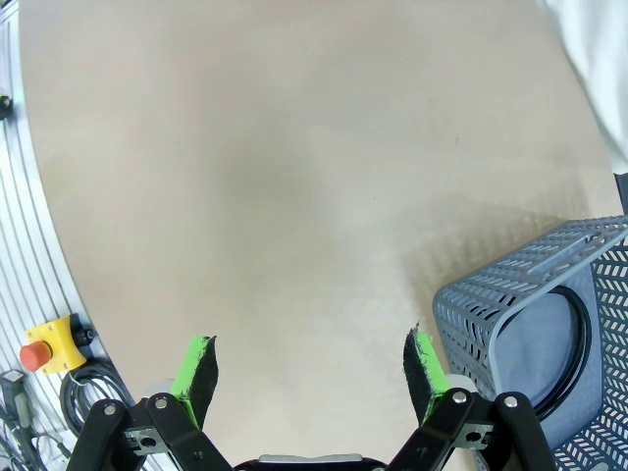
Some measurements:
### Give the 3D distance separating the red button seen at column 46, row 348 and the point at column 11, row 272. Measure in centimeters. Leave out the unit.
17.2

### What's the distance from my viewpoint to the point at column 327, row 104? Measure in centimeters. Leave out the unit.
29.7

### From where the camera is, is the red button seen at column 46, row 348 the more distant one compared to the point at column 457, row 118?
Yes

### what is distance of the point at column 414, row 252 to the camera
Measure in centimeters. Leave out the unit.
30.8

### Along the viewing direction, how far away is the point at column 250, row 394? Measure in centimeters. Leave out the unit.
30.9

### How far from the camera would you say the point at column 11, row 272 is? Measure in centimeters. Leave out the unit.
43.0

